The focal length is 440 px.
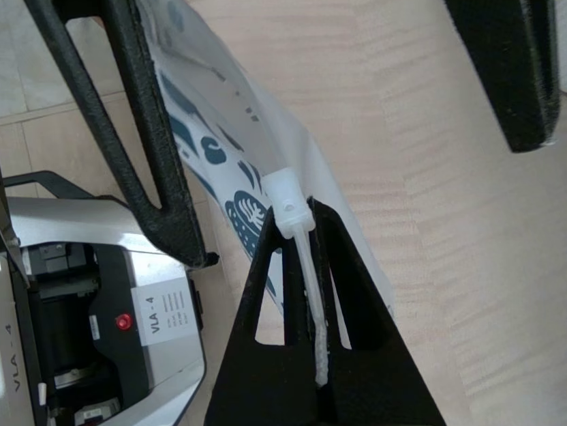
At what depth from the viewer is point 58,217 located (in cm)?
79.4

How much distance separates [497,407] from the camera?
0.908 feet

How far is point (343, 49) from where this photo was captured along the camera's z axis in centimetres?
32.9

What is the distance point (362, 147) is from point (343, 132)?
1.8 centimetres

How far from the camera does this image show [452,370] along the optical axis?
0.919 ft

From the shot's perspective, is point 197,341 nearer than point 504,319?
No

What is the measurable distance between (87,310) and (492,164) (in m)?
0.76

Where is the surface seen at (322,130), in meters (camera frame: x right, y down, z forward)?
(0.027, -0.058, 0.314)

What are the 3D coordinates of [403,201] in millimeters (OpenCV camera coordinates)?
(83, -8, 310)

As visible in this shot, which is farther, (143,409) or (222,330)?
(222,330)

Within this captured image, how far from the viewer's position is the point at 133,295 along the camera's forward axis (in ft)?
2.56

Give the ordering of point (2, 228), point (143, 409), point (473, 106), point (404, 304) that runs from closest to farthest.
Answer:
point (404, 304), point (473, 106), point (2, 228), point (143, 409)

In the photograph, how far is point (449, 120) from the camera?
329 mm

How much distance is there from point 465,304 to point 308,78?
189 mm

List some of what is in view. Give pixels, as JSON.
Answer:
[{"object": "white slider", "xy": [288, 199]}]

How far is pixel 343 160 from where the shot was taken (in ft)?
1.02

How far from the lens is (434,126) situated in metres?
0.33

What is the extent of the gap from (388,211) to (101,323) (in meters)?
0.65
